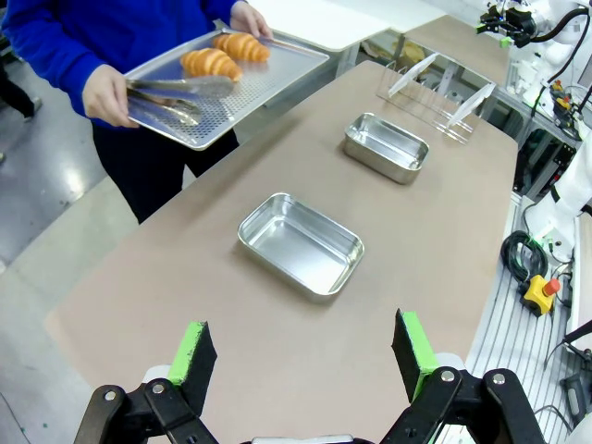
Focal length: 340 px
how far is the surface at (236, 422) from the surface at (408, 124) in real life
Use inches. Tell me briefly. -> roughly 32.0 in
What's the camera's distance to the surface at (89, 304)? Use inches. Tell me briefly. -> 18.1 in from the camera.
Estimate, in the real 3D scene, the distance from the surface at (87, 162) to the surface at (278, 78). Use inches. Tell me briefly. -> It's about 70.9 in.
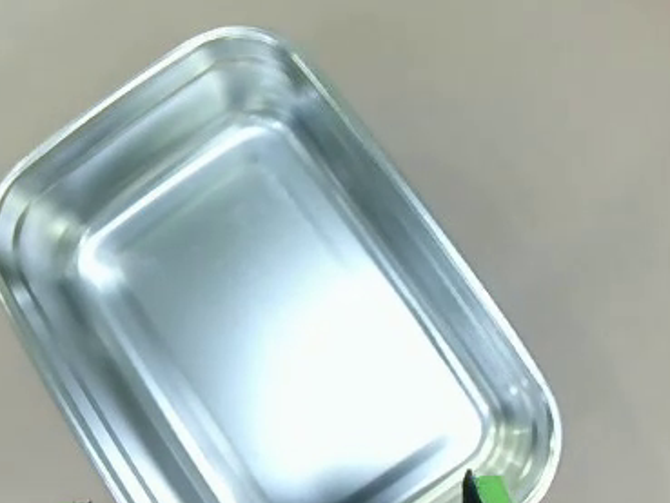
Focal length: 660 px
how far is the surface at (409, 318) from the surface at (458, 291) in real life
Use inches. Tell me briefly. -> roughly 1.9 in
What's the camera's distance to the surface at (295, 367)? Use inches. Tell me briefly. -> 9.7 in from the camera.
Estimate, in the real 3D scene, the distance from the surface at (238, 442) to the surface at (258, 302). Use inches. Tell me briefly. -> It's about 2.1 in.
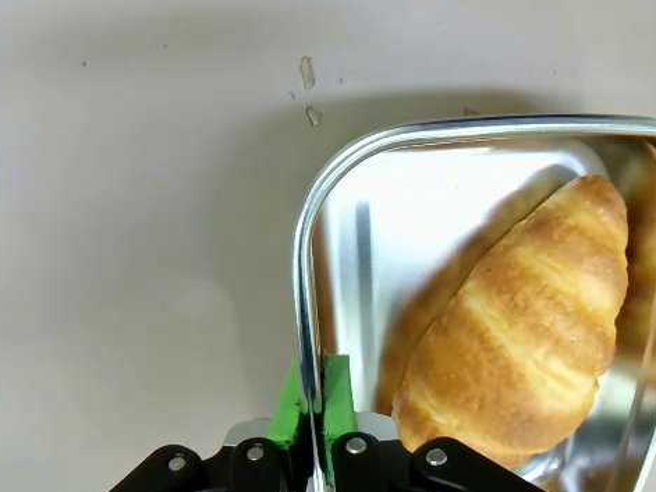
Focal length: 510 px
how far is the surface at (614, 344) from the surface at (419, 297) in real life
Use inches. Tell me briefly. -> roughly 2.9 in
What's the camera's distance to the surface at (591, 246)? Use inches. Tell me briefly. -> 5.8 in from the camera.
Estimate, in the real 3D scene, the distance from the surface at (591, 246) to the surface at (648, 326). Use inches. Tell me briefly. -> It's about 1.7 in.
